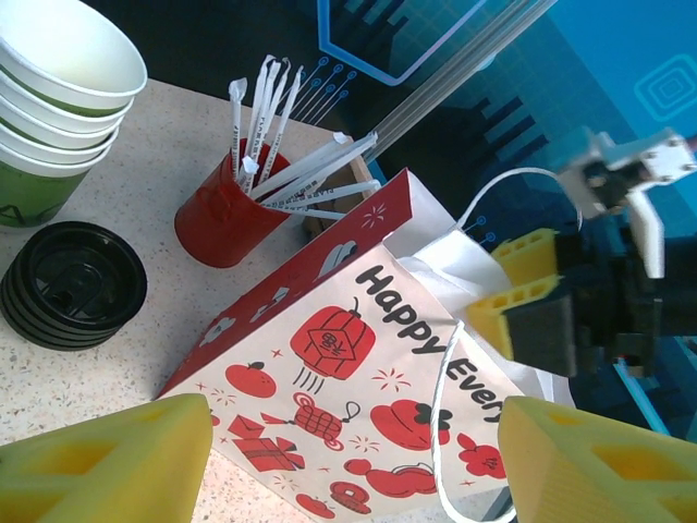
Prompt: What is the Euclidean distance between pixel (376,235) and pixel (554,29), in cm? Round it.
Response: approx. 67 centimeters

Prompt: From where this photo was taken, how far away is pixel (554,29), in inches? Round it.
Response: approx. 28 inches

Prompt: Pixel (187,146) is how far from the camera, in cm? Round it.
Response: approx. 55 centimeters

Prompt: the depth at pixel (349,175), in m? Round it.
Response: approx. 0.52 meters

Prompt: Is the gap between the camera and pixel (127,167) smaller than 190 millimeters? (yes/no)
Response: no

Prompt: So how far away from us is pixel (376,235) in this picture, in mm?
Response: approx. 275 millimeters

